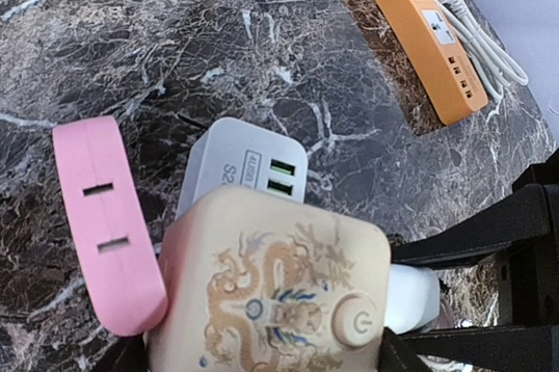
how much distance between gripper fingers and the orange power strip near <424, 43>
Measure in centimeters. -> My estimate: 26.4 cm.
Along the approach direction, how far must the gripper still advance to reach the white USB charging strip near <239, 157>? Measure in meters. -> About 0.076 m.
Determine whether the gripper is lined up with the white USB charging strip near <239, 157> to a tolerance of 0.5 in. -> No.
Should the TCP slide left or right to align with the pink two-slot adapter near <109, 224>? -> For the pink two-slot adapter near <109, 224>, it's left.
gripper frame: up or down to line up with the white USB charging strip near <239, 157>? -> It's up.
